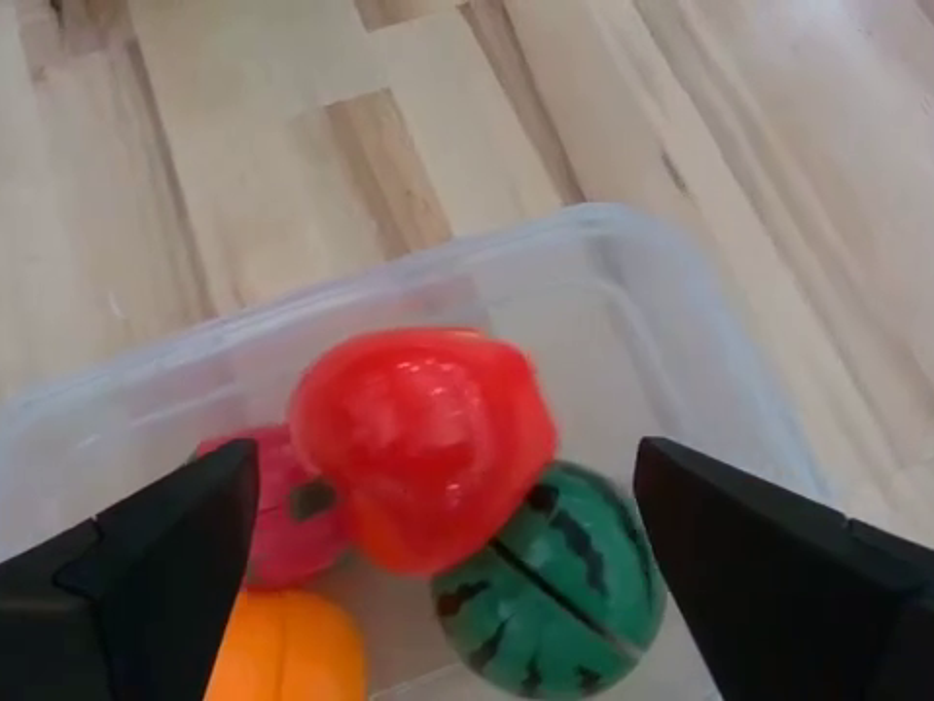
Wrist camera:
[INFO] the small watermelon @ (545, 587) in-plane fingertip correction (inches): right 0.9, down 1.8
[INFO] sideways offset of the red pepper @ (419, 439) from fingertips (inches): left 0.3
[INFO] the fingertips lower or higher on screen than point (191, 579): higher
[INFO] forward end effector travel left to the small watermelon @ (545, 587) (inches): 0.9
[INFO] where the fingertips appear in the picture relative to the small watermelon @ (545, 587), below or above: above
